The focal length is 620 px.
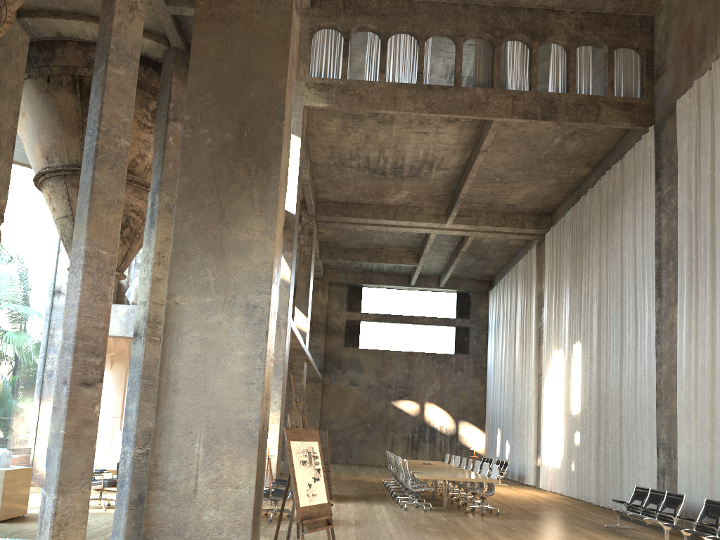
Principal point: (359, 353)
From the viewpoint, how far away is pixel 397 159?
1777 centimetres

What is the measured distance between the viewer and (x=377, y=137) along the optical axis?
1650 centimetres

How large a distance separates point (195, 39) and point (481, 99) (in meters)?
8.90

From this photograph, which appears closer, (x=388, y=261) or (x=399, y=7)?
(x=399, y=7)

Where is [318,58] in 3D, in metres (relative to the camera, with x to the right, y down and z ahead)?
(-0.96, -6.91, 14.48)

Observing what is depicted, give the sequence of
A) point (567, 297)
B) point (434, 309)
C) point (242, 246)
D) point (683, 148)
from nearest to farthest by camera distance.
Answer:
point (242, 246), point (683, 148), point (567, 297), point (434, 309)

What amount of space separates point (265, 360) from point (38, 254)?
25.3 m

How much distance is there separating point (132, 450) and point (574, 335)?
13.9 meters

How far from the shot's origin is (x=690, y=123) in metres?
12.2

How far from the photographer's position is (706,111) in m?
11.5

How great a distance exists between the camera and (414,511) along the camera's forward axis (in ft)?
41.3

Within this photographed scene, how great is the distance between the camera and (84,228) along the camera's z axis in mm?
5747

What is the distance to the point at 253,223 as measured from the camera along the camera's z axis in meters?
6.55

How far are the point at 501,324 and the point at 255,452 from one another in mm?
21917

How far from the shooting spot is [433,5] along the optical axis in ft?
47.1

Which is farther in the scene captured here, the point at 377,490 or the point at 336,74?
the point at 377,490

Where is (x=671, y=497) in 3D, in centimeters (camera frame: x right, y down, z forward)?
(533, 246, 1058)

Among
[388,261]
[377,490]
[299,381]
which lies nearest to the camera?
[377,490]

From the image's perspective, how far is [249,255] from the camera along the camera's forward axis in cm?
651

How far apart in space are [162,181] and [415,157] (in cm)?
1113

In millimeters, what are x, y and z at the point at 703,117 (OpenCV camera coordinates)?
(6498, -4474, 11689)

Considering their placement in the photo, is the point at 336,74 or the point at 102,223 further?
the point at 336,74

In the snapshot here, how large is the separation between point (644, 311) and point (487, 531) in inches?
257
